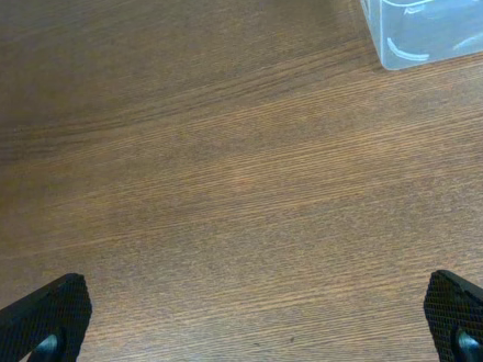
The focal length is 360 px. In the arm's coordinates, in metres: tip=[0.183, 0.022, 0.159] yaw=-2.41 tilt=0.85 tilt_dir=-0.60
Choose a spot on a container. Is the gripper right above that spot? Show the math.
Container: at (452, 15)
Spot straight below the gripper: (320, 297)
Error right in the picture ≈ 0.100 m
Error up in the picture ≈ 0.171 m
Picture right, in the arm's axes = (cos(yaw), sin(yaw)) = (cos(-2.41), sin(-2.41)) = (-0.744, -0.668)
Picture up, in the arm's axes = (-sin(yaw), cos(yaw)) = (0.668, -0.744)
Move = error right × picture right + error up × picture up = 0.100 × (-0.744, -0.668) + 0.171 × (0.668, -0.744) = (0.040, -0.194) m
Target = tip + move = (0.183, 0.022) + (0.040, -0.194) = (0.223, -0.172) m
Length of the move = √(0.040² + (-0.194)²) = 0.198 m
Lined up (within 0.02 m)? 0.198 ≥ 0.02, so no
